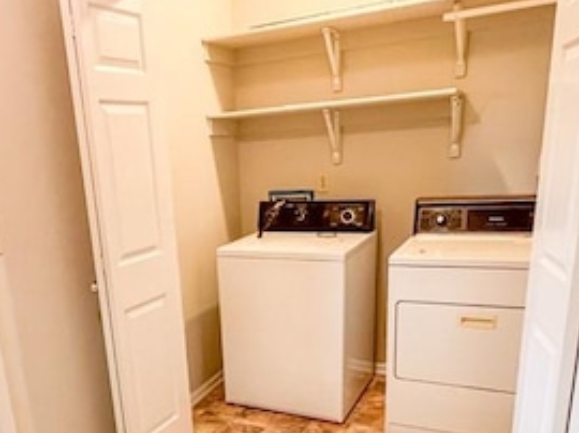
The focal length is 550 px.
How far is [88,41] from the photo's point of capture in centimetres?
189

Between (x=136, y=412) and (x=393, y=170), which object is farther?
(x=393, y=170)

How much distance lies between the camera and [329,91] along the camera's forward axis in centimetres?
320

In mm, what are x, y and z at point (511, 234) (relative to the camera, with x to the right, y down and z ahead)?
(974, 119, 2726)

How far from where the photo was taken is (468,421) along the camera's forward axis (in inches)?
94.2

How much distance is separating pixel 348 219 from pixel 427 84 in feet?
2.42

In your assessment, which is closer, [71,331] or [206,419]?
[71,331]

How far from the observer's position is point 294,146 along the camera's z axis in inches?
131

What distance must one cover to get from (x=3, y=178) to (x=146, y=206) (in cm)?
57

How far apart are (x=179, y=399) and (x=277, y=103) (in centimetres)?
178

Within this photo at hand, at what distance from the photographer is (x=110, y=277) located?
1.94m

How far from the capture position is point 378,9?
2.74m

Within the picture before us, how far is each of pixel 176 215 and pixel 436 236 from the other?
4.16 feet

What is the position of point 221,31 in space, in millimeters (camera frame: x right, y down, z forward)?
(-400, -959, 3219)

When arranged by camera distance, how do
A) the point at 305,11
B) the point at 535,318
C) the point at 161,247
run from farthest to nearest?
the point at 305,11, the point at 161,247, the point at 535,318

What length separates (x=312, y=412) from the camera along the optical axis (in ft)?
8.76

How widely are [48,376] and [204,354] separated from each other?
1237mm

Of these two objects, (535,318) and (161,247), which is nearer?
(535,318)

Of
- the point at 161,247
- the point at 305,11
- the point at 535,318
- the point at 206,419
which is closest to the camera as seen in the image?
the point at 535,318

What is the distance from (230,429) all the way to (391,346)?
2.86 feet

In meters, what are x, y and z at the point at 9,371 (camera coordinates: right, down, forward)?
(-0.95, 0.52, 1.68)

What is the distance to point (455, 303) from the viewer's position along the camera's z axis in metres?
2.37

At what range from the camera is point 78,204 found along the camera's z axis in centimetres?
205
